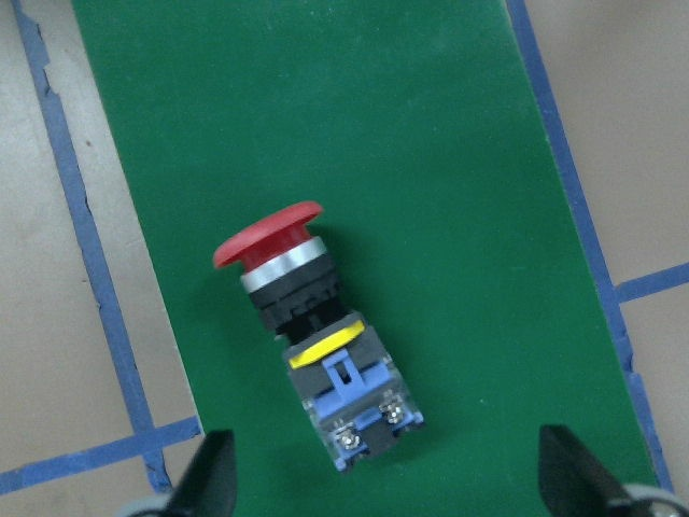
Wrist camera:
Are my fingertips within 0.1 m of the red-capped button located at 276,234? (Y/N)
Y

